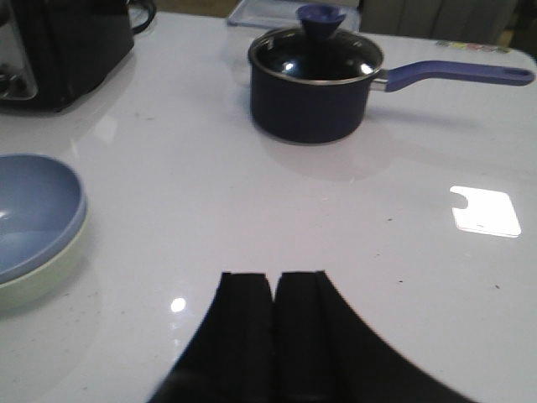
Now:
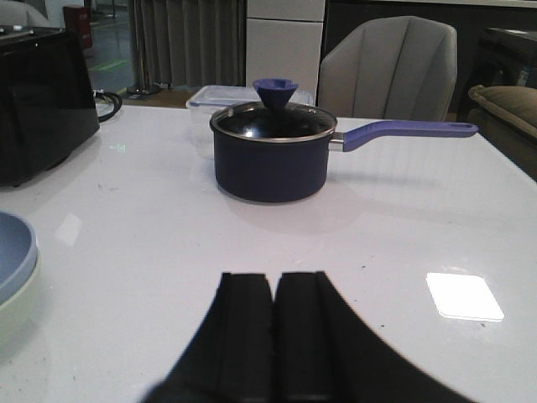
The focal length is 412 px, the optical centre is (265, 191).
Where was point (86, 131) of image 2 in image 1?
[121, 49]
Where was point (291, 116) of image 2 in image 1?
[334, 50]
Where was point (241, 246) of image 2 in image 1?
[273, 191]
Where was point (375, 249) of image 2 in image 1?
[405, 202]
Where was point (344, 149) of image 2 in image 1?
[387, 90]
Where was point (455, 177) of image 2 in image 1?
[502, 120]
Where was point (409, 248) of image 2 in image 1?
[440, 202]
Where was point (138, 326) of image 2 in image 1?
[177, 267]
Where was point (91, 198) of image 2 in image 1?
[130, 128]
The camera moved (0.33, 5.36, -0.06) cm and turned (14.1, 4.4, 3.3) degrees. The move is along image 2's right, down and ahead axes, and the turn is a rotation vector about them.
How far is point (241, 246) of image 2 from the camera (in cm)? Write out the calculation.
Same point in image 1: (273, 191)
Lens distortion: small
Corrected for the turn = (273, 191) rotated by (-14.1, -4.4, -3.3) degrees = (244, 295)
Shift in y = 295 − 246 = 49 px
Pixels from centre = 295 − 191 = 104 px
Depth = (focal length × move down − pixels from centre × move ahead) ÷ shift = (412 × 5.36 − 104 × (-0.06)) ÷ 49 = (2208.32 − (-6.24)) ÷ 49 = 2214.56 ÷ 49 = 45.2 cm
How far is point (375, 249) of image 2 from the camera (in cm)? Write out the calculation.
Same point in image 1: (405, 202)
Lens distortion: small
Corrected for the turn = (405, 202) rotated by (-14.1, -4.4, -3.3) degrees = (378, 297)
Shift in y = 297 − 249 = 48 px
Pixels from centre = 297 − 191 = 106 px
Depth = (focal length × move down − pixels from centre × move ahead) ÷ shift = (412 × 5.36 − 106 × (-0.06)) ÷ 48 = (2208.32 − (-6.36)) ÷ 48 = 2214.68 ÷ 48 = 46.1 cm
